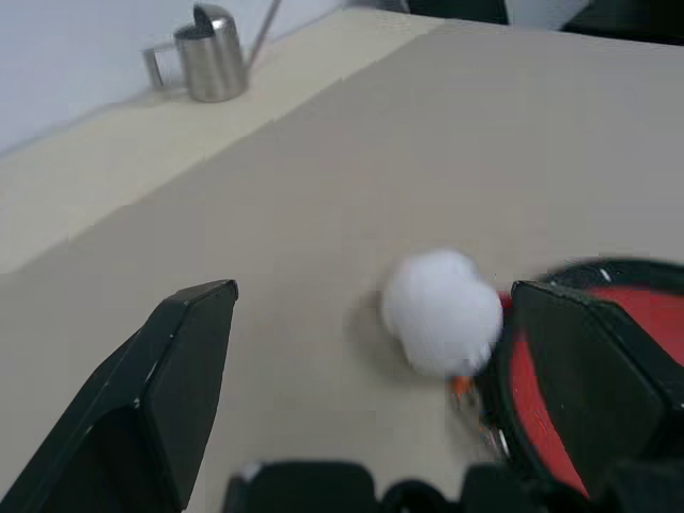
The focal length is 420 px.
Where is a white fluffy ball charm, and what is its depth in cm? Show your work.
Pixel: (440, 309)
Endpoints: (407, 258), (480, 368)
Size in the image = sqrt((480 - 407)^2 + (368 - 258)^2) = 132 px
Real size ≈ 7.2 cm
Depth = focal length * real size / size in the image = 420 * 7.2 / 132 = 22.9 cm
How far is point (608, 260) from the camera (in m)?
0.24
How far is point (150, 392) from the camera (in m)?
0.06
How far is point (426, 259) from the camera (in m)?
0.24
